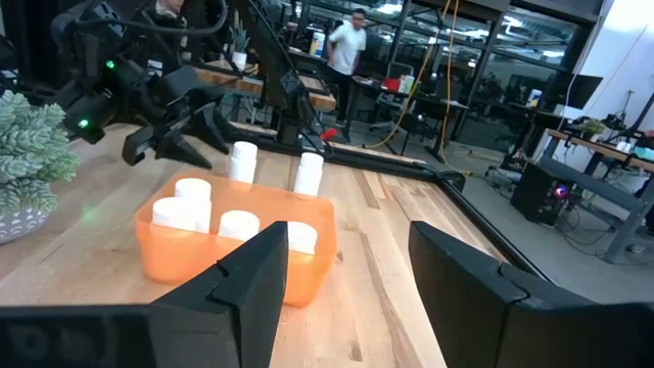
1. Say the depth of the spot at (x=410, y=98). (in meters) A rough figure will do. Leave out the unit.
3.43
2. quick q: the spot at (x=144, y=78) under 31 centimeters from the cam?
no
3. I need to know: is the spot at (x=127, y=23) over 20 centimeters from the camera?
yes
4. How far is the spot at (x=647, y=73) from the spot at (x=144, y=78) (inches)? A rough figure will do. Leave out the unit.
189
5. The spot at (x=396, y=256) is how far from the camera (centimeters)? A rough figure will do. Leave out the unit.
46
